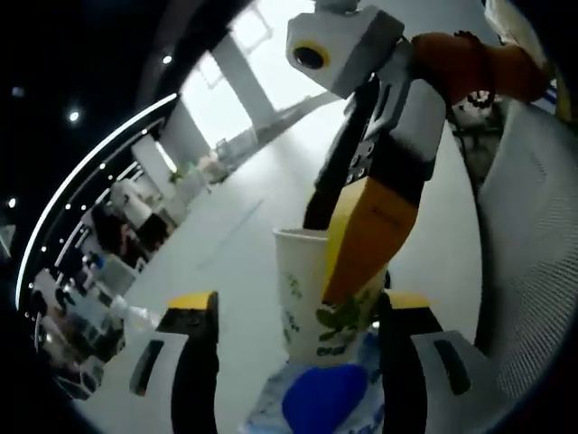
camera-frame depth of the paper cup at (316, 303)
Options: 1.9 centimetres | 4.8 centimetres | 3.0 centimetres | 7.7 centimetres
7.7 centimetres
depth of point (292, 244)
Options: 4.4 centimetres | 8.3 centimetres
8.3 centimetres
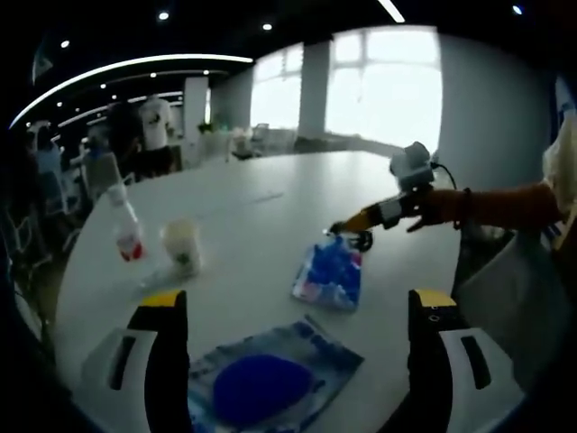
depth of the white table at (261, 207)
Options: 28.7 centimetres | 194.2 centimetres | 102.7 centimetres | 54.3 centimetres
54.3 centimetres
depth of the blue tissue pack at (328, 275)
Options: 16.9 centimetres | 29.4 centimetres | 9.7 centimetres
29.4 centimetres
